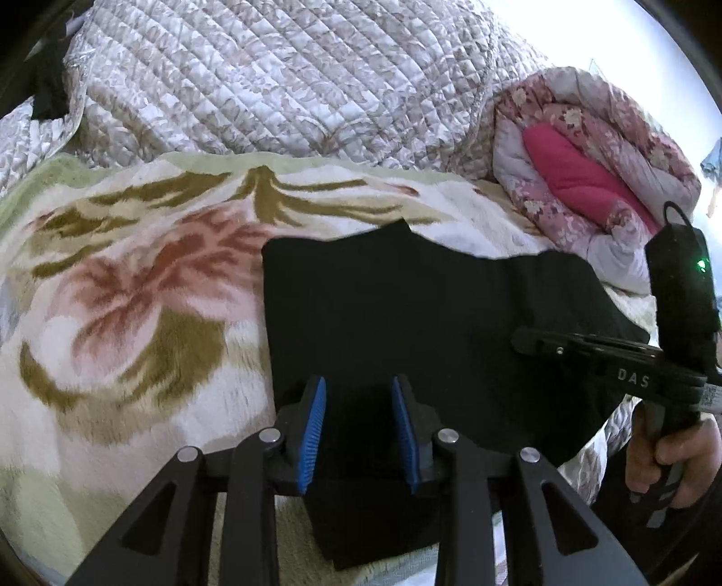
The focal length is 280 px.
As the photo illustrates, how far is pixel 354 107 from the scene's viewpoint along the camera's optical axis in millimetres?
371

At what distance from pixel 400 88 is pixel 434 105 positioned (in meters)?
0.094

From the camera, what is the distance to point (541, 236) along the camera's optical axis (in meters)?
0.406

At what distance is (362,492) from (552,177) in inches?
23.22

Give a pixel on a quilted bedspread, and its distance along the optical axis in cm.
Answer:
[293, 81], 32.7 cm

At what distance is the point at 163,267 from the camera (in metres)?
0.171

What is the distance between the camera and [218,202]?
25.2cm

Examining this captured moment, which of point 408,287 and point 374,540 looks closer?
point 374,540

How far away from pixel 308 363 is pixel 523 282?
219 mm

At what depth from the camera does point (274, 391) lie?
12.7cm

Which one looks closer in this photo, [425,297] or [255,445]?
[255,445]

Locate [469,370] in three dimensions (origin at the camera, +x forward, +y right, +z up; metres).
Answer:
(0.156, 0.069, -0.037)

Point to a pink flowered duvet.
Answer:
(586, 180)

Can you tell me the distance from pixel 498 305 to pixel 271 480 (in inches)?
8.03

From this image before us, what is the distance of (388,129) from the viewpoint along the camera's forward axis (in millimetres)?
419

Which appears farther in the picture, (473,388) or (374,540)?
(473,388)

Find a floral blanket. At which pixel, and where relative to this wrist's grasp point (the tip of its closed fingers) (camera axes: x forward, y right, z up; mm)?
(135,293), offset (28, -164, 47)

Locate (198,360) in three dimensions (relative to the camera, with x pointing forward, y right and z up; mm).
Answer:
(130, -85, -27)

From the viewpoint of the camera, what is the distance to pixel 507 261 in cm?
25.9

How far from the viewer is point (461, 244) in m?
0.292
